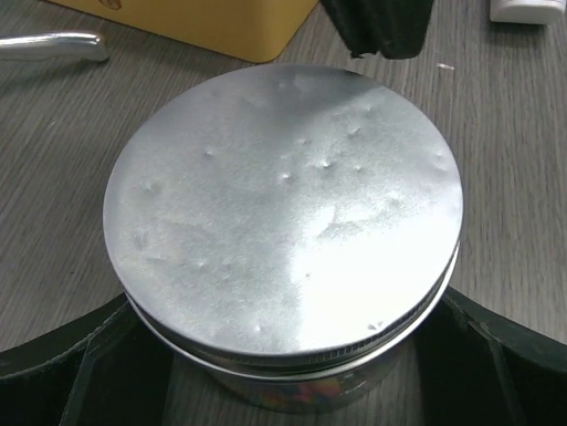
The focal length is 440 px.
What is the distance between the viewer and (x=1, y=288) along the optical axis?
0.554 ft

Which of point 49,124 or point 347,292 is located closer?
point 347,292

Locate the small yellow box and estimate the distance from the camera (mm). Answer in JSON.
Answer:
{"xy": [174, 1], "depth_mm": 216}

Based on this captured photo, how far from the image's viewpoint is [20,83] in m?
0.231

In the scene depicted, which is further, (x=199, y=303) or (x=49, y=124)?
(x=49, y=124)

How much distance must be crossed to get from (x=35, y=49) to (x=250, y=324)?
0.669 ft

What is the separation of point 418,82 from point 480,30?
53mm

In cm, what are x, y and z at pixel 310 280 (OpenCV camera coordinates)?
(0.5, 1.3, 8.5)

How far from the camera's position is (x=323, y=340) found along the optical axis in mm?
78

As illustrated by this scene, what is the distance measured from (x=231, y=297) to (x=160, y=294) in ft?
0.046

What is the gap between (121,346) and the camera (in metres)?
0.091

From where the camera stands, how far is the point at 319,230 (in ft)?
0.297

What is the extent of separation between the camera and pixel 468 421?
90 millimetres

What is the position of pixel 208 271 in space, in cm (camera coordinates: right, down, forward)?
(-1.5, 1.2, 8.8)

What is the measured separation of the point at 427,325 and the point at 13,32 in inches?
10.63

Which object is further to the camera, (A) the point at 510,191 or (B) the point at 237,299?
(A) the point at 510,191

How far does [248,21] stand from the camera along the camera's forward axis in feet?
0.673

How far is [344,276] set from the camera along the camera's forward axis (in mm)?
85
